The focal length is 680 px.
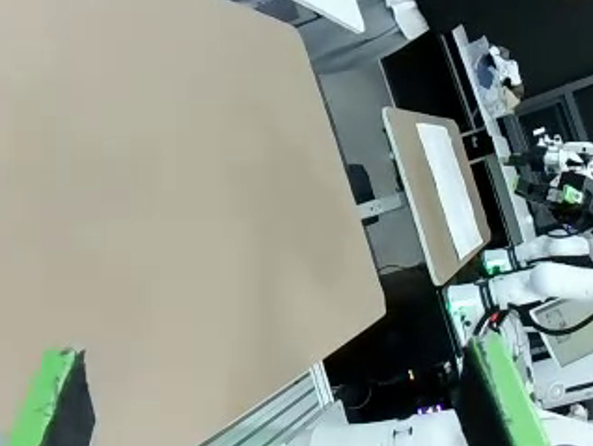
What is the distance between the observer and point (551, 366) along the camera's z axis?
10.378 feet

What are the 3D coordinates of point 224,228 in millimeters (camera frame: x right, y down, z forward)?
(-91, 8, 859)

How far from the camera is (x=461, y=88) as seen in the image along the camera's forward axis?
4.496 m

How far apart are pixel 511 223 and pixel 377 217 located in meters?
2.362

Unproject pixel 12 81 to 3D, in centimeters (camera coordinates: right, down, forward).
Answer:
(-26.7, -13.0, 58.7)

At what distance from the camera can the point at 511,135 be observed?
4.533 meters

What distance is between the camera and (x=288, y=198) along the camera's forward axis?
3.442 ft

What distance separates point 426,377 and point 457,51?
286.4cm

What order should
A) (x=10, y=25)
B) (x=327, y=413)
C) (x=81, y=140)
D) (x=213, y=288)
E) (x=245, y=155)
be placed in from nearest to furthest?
(x=10, y=25) < (x=81, y=140) < (x=213, y=288) < (x=245, y=155) < (x=327, y=413)

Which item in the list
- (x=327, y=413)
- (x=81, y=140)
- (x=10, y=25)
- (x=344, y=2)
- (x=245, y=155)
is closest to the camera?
(x=10, y=25)

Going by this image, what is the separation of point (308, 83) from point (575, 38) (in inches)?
143.92

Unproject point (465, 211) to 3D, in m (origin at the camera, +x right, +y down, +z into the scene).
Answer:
(0.683, -0.040, 2.683)

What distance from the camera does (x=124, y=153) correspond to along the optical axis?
71.4cm

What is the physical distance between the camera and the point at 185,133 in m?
0.837

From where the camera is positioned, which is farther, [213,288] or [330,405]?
[330,405]

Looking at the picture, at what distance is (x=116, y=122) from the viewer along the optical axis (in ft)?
2.349

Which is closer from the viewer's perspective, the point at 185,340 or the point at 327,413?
the point at 185,340

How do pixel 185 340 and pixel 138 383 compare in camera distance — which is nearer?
pixel 138 383

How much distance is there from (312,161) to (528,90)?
3.717m

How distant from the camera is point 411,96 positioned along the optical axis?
4.658 meters

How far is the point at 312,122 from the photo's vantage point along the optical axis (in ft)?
4.054

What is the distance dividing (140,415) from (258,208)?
1.317 feet

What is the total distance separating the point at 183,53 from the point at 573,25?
13.372 feet
